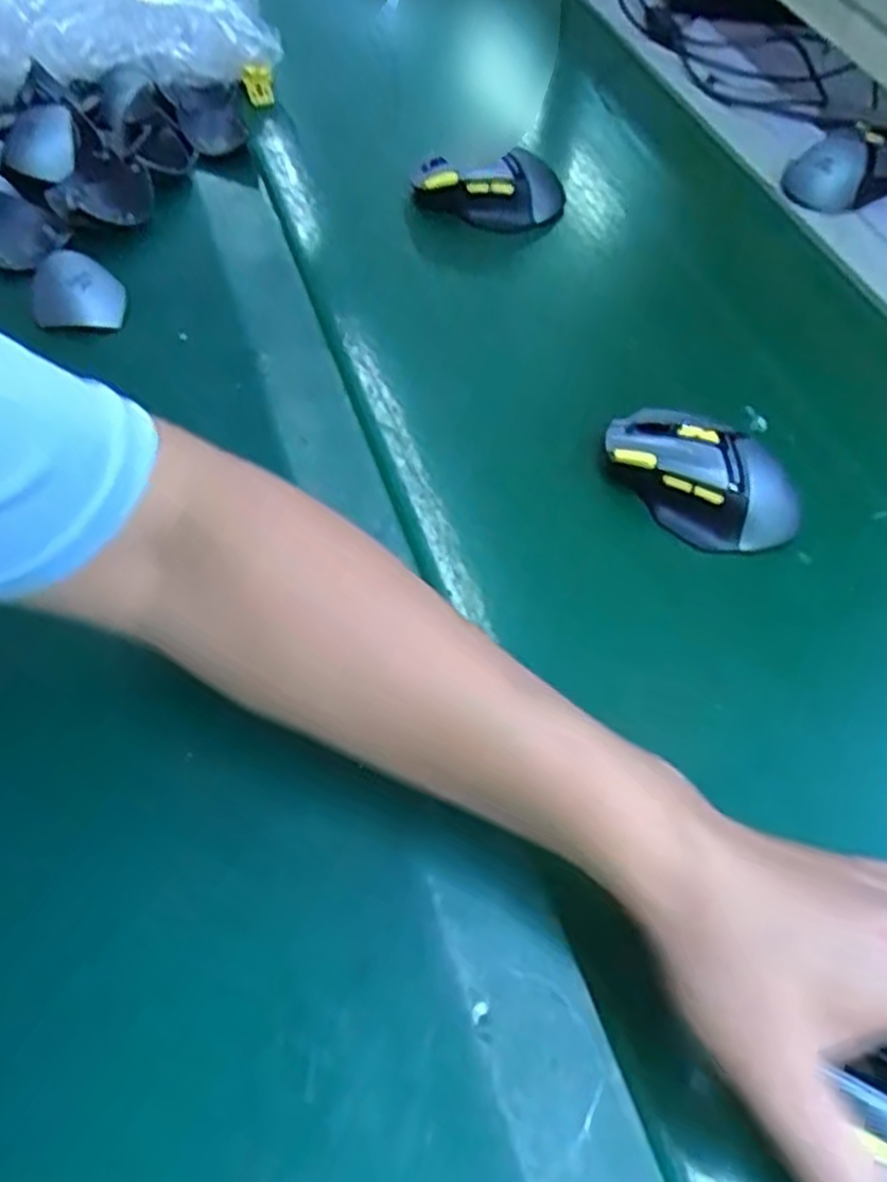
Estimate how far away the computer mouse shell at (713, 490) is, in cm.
47.3
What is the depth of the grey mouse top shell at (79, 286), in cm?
54.5
